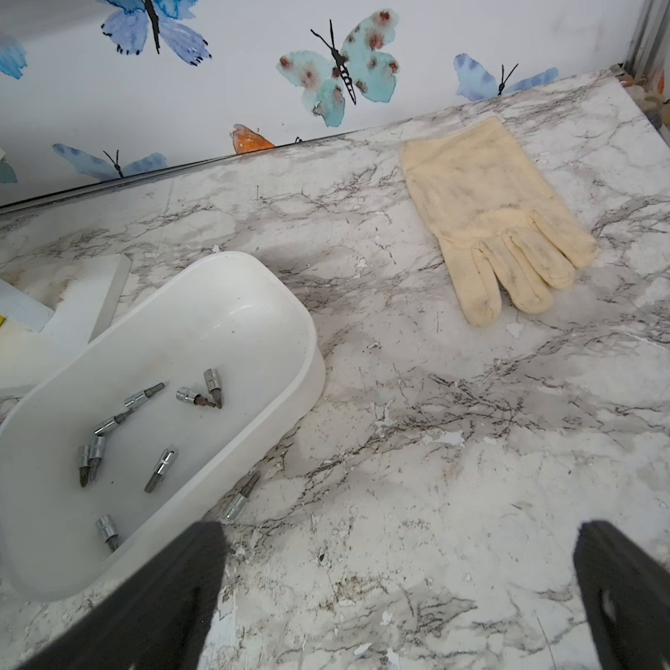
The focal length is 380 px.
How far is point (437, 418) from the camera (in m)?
0.30
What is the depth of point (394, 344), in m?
0.34
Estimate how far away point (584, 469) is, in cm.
27.1
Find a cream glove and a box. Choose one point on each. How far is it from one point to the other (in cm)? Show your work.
Cream glove: pixel (495, 220), depth ≈ 37.3 cm
Box: pixel (223, 312), depth ≈ 37.8 cm
Offset across the image ≈ 28.6 cm
Depth offset = 37.8 - 37.3 = 0.5 cm
Straight-line distance = √(offset across the image² + depth offset²) = √(28.6² + 0.5²) = 28.6 cm
